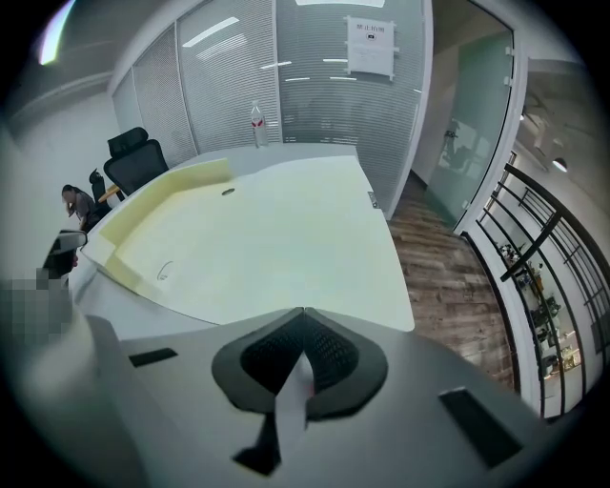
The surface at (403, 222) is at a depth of 52.3 in.
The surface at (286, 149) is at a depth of 22.1 in.
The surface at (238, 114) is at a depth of 37.8 in.
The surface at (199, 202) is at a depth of 9.8 in.
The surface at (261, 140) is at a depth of 23.8 in.
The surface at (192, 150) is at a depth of 48.5 in.
